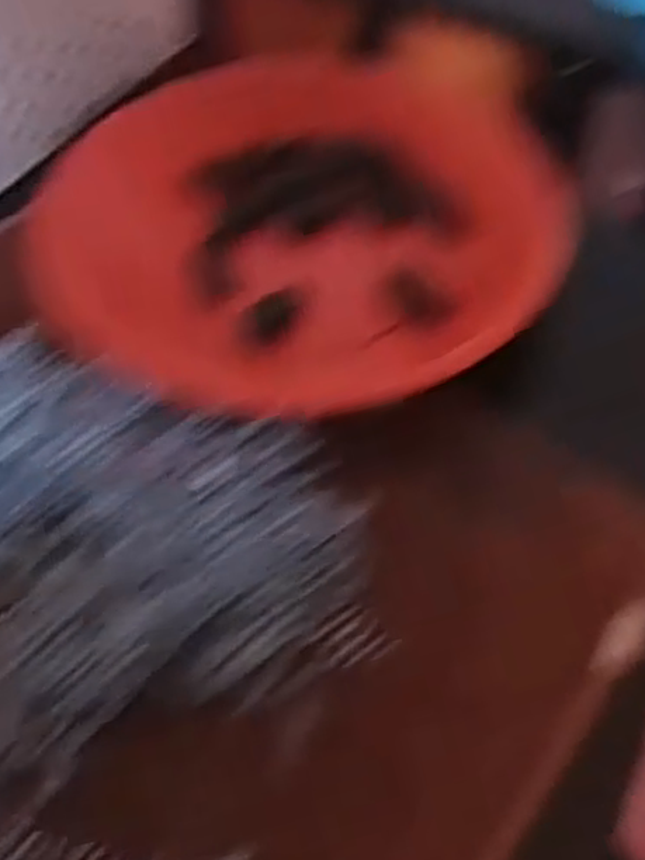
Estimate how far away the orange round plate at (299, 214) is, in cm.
39.5
